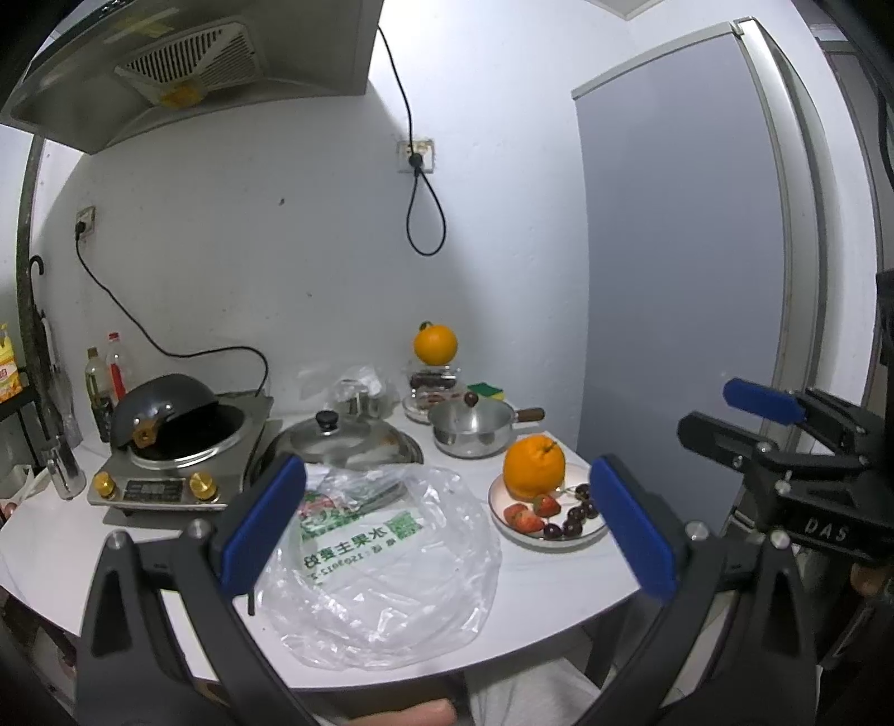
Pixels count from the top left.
[request] open gripper how much for the small orange @ [535, 459] (cm)? Round it.
[reply] 9
[request] Measure how far the strawberry @ [545, 505] and the white plate @ [575, 474] are from each other. Report lengths in cm. Round it.
[reply] 11
[request] which one is more distant the strawberry @ [545, 505] or the white plate @ [575, 474]
[reply] white plate
